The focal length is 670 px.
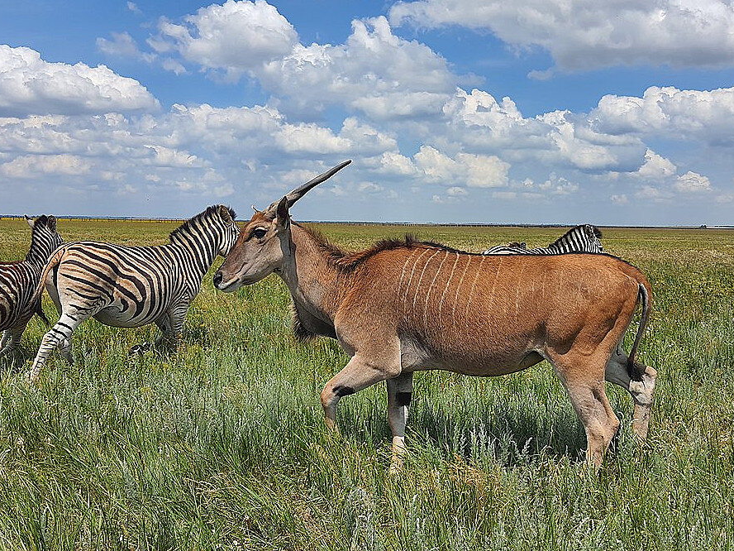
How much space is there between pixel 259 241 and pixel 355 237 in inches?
2808

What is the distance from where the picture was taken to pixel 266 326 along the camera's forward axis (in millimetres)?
10769

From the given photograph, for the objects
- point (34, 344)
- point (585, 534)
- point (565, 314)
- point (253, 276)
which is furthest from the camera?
point (34, 344)

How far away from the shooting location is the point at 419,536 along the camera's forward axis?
12.0 feet

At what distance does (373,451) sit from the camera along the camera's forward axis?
5170 mm

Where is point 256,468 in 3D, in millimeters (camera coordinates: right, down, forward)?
(-789, 1392, 4930)

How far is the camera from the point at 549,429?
5.61 meters

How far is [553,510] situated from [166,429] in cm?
305

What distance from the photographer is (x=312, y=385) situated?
695cm

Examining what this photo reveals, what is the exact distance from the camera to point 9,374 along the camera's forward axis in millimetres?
7091

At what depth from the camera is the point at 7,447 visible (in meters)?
5.28

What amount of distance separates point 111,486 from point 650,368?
421 centimetres

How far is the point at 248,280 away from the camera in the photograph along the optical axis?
5675 mm

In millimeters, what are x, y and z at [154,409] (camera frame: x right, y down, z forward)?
(-1778, 1126, 5839)

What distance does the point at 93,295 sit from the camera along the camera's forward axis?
325 inches

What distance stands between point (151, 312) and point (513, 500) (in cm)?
630

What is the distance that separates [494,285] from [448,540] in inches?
75.0

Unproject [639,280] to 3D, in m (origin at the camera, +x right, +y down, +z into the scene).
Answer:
(1.98, 0.04, 4.74)

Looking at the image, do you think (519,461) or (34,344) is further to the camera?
(34,344)

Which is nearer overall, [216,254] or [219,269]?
[219,269]

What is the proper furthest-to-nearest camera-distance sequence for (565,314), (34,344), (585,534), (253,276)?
(34,344) → (253,276) → (565,314) → (585,534)

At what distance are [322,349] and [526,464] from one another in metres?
4.38
